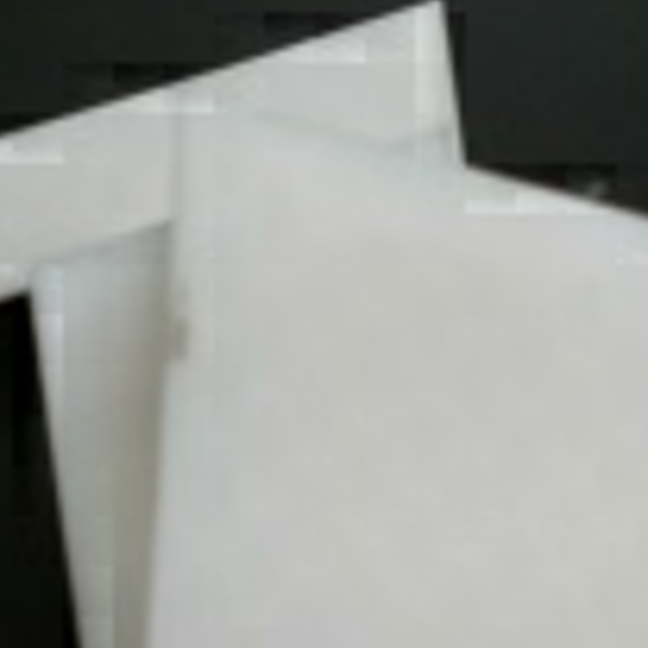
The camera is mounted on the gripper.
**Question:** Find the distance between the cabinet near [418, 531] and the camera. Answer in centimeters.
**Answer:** 10.4

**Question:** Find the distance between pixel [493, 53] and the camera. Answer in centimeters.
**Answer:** 27.2

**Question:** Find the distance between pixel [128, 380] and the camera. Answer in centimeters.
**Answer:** 13.0

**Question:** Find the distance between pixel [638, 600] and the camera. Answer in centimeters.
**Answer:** 10.6

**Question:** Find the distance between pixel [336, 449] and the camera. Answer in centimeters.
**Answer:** 10.3

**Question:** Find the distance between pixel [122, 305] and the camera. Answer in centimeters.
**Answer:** 13.0

